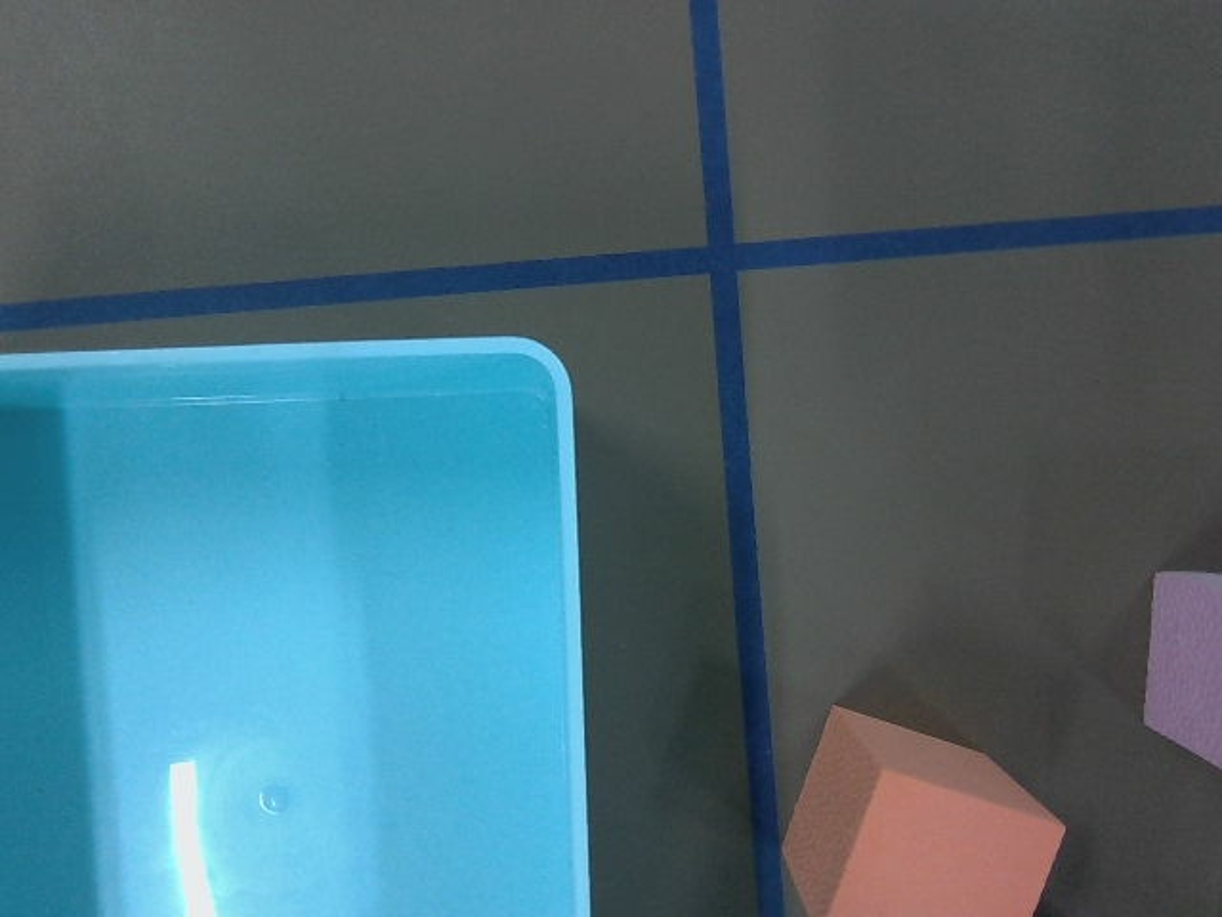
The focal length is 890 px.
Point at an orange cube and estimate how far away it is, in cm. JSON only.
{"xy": [917, 828], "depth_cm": 26.7}
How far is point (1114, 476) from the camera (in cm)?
33.5
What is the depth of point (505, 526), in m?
0.328
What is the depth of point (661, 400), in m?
0.332
